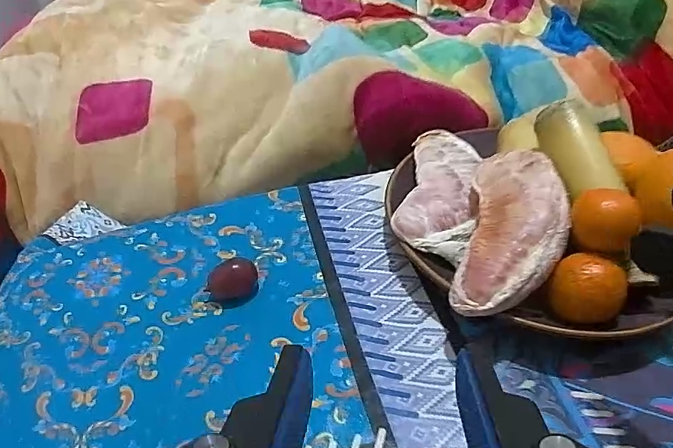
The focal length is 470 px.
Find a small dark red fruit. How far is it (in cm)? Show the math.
Location: (233, 282)
Edge pixels: (206, 279), (258, 279)
Size in the image = 258 - 206 = 52 px
Physical size ~ 2.6 cm
Depth = focal length * physical size / size in the image = 470 * 2.6 / 52 = 23.5 cm
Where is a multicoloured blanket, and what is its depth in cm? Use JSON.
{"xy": [144, 99], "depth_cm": 44.3}
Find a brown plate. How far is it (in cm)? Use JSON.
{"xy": [650, 310], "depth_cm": 20.9}
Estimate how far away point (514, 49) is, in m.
0.621
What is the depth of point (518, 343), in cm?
21.0
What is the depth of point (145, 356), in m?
0.196
